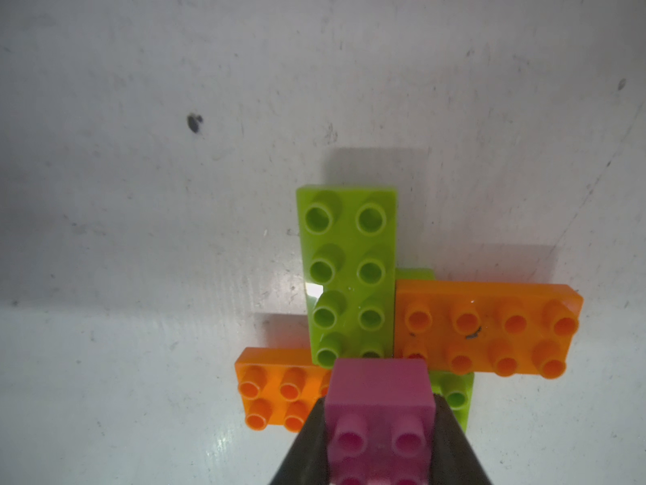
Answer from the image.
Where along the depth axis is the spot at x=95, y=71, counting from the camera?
103 mm
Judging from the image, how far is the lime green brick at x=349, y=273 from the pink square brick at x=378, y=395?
36 mm
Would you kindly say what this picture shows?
The picture shows a pink toy brick between dark gripper fingers, above green and orange bricks on a pale surface.
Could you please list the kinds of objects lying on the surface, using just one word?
Bricks
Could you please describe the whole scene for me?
Several studded plastic toy bricks in lime green and orange are arranged together on a scuffed, pale surface. A pink brick is at the bottom of the view, between the dark fingers of a gripper. The surface around them is mostly empty, with a few dark marks and scratches.
